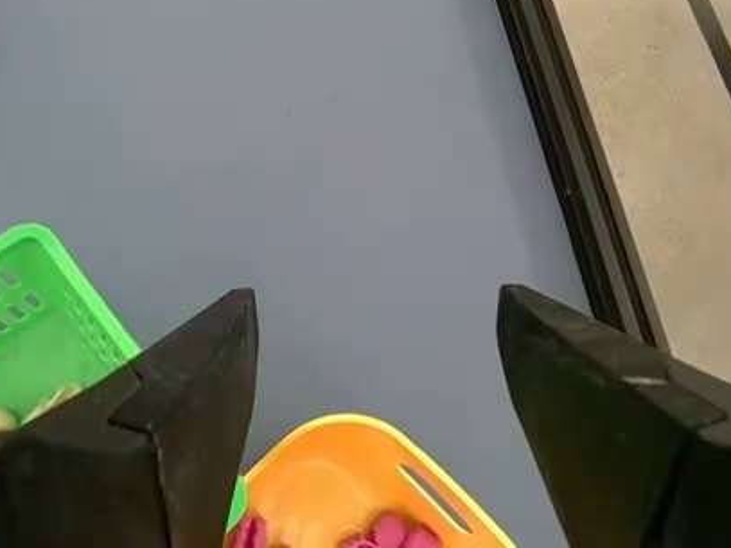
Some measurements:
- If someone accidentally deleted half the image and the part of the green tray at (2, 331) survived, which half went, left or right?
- Right
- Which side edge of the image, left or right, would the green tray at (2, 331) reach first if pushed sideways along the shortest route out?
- Left
